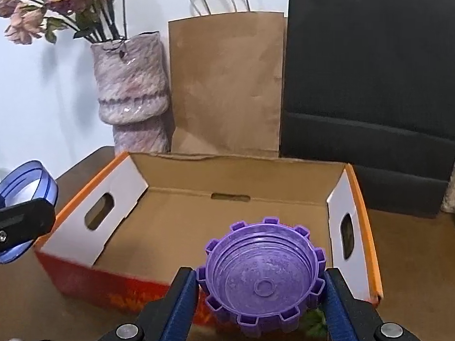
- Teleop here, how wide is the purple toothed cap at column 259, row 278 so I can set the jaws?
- Just about 5.0 centimetres.
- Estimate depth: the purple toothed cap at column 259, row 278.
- Depth: 12.0 centimetres.
